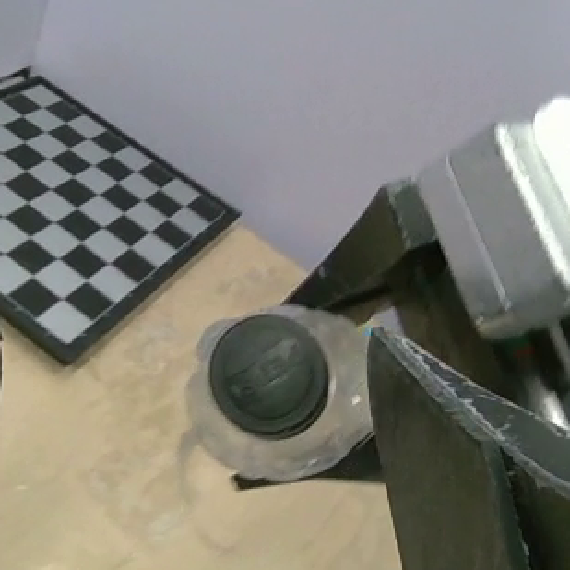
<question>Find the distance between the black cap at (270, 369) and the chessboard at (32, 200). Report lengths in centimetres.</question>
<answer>Around 59.8 cm, point to point.</answer>
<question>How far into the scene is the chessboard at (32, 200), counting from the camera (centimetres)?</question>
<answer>Close to 73.2 cm.</answer>
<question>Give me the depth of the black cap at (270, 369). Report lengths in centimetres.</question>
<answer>I'd estimate 17.2 cm.</answer>
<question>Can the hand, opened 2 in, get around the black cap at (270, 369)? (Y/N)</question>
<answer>Y</answer>
